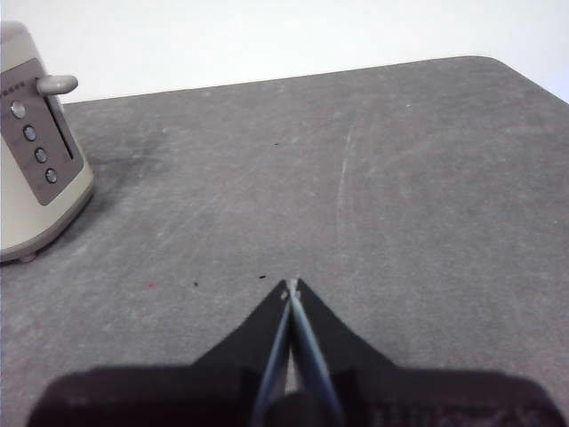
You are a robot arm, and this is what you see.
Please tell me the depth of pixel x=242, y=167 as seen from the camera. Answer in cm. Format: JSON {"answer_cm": 46.4}
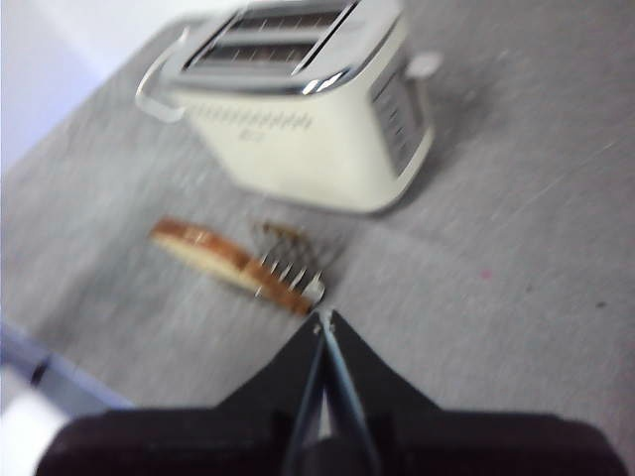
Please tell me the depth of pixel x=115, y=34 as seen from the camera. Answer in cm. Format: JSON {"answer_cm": 122.0}
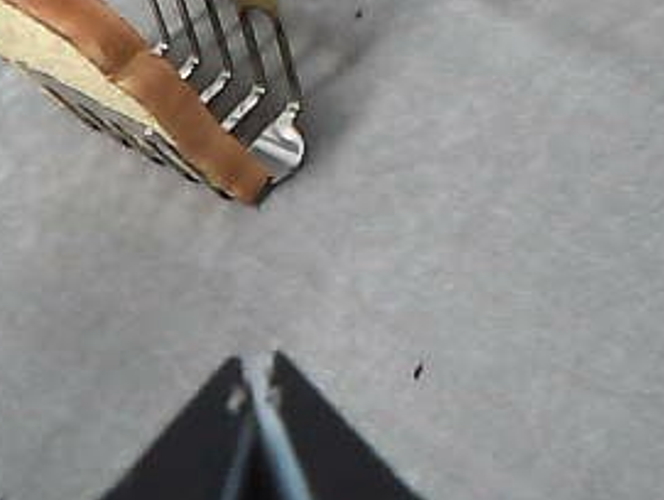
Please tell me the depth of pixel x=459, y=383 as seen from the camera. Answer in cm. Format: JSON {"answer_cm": 38.9}
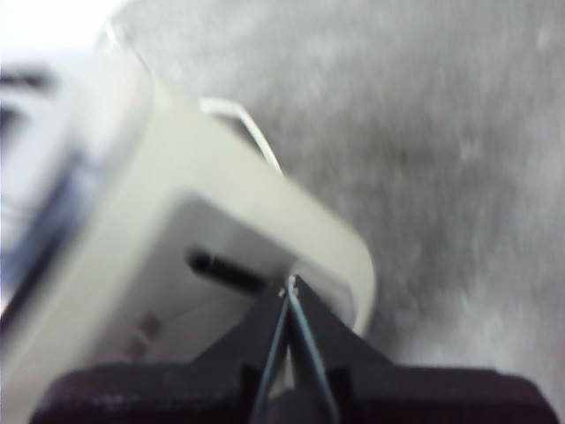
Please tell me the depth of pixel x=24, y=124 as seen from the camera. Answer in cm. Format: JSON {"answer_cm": 12.3}
